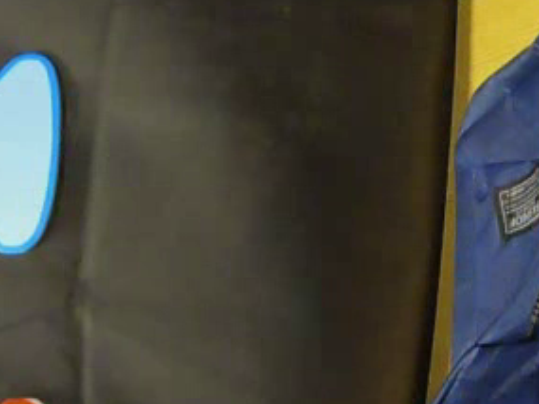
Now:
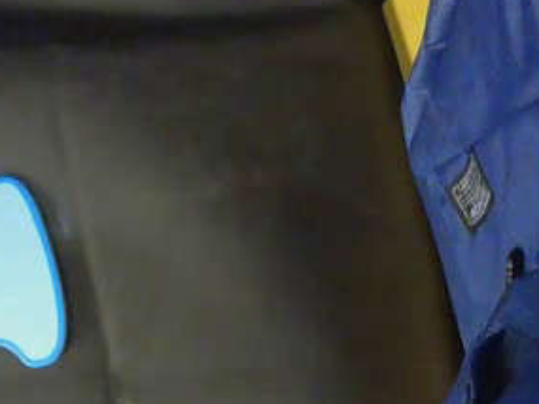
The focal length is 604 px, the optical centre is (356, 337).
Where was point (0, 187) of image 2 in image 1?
[29, 64]
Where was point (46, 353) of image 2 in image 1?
[18, 242]
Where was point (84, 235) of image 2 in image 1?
[97, 132]
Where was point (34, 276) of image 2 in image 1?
[33, 160]
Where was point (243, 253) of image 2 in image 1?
[251, 193]
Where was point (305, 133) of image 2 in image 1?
[349, 93]
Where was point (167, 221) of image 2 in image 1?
[186, 141]
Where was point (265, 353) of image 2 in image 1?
[241, 298]
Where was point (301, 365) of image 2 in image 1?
[273, 318]
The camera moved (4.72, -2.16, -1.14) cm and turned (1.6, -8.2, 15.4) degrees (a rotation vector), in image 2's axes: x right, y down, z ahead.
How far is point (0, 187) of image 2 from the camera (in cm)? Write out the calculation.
In image 1: (29, 64)
Lens distortion: too large to triangulate
Depth ≈ 45.6 cm
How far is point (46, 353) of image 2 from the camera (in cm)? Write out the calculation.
In image 1: (18, 242)
Lens distortion: too large to triangulate
Depth ≈ 46.3 cm
